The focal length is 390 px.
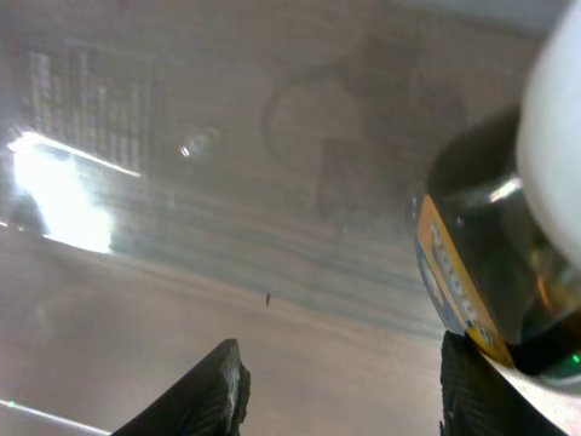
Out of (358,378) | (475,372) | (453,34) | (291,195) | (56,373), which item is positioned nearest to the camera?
(475,372)

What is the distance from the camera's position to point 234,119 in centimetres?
13.8

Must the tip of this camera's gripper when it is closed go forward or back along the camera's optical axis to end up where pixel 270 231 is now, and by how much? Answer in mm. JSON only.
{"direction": "forward", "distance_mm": 56}

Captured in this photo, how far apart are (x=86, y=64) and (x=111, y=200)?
5.0 centimetres

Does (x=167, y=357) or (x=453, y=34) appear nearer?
(x=453, y=34)

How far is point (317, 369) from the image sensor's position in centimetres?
17.0

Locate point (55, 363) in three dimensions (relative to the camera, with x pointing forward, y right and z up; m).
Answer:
(0.204, -0.116, -0.072)

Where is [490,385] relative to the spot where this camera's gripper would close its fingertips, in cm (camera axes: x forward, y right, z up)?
(-2.8, 2.7, 0.5)

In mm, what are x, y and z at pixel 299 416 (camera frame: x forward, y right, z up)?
(183, 5, -92)

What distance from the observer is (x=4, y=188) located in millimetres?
171

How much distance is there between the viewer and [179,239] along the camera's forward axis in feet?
0.529

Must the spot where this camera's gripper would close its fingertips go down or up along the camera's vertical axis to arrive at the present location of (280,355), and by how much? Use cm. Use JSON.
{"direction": "down", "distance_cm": 2.5}

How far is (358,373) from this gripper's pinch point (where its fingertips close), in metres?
0.081

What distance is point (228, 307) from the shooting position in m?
0.169

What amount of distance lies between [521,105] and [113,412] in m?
0.230

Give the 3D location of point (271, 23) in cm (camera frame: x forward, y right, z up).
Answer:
(12.4, -0.6, 6.1)

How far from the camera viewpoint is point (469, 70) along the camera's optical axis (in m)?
0.115

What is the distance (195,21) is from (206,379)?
0.109 m

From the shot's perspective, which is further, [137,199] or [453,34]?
[137,199]

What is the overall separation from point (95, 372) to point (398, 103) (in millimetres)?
188

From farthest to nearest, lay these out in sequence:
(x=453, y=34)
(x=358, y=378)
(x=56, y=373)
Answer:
(x=56, y=373) → (x=358, y=378) → (x=453, y=34)

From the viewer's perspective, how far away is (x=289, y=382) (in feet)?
0.579

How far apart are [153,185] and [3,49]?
0.070 meters

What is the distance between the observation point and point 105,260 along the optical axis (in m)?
0.173

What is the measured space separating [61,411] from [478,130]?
0.796ft

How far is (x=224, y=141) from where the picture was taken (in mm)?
142

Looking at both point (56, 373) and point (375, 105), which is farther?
point (56, 373)
